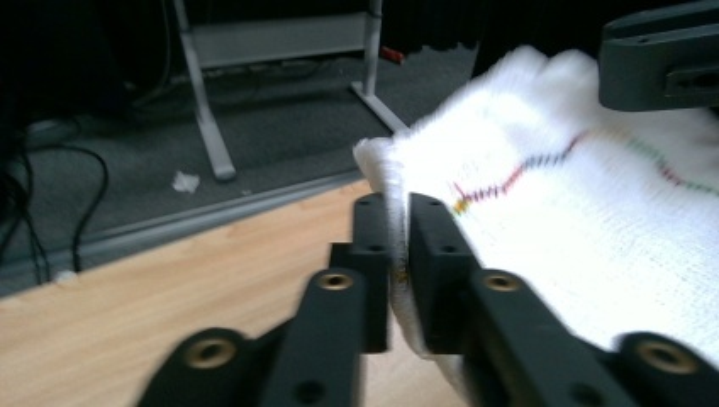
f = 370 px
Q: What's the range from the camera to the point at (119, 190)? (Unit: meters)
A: ~1.23 m
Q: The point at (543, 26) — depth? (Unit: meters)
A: ~1.17 m
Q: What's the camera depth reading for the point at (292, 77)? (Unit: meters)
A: ~1.88 m
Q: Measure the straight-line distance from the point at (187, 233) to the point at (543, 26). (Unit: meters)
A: ~1.30 m
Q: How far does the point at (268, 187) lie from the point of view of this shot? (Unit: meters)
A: ~1.29 m
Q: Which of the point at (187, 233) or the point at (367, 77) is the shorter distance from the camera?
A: The point at (187, 233)
